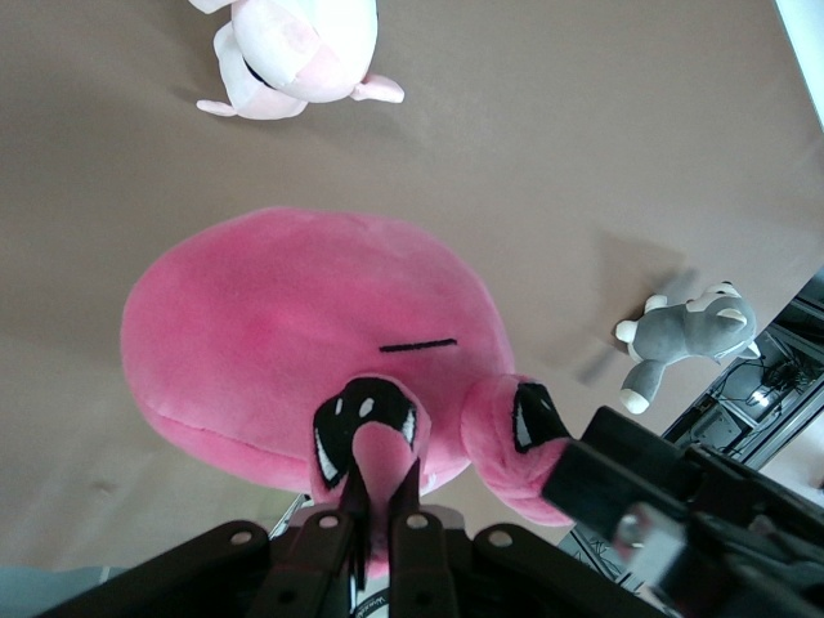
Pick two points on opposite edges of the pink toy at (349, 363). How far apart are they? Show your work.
Real size ≈ 15.0 cm
Edges: (122, 353), (512, 371)
Size in pixels = sqrt((512 - 122)^2 + (371 - 353)^2) = 390 px
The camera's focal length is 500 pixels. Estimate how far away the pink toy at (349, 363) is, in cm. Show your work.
Distance = focal length * real size / size in pixels = 500 * 15.0 / 390 = 19.2 cm
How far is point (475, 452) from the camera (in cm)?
17.7
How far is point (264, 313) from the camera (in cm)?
19.1
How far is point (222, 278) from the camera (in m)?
0.194
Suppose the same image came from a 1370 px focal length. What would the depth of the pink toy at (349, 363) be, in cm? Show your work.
Distance = focal length * real size / size in pixels = 1370 * 15.0 / 390 = 52.7 cm
